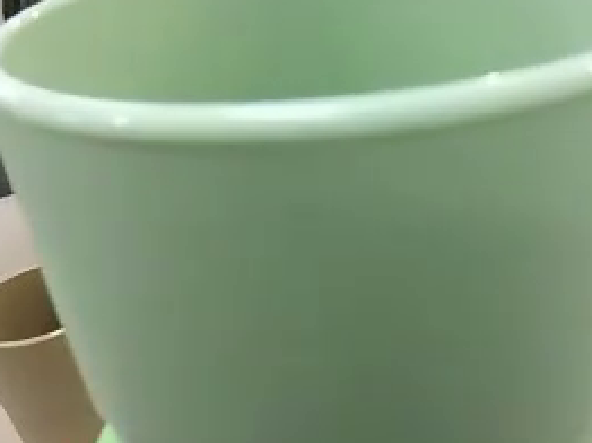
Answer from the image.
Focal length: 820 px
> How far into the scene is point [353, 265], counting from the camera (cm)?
5.7 cm
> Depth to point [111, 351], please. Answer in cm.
7.1 cm
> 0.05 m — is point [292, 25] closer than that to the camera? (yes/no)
No
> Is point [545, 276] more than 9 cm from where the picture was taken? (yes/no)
No
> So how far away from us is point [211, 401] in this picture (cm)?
6.8 cm
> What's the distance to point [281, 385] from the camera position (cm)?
6.4 cm
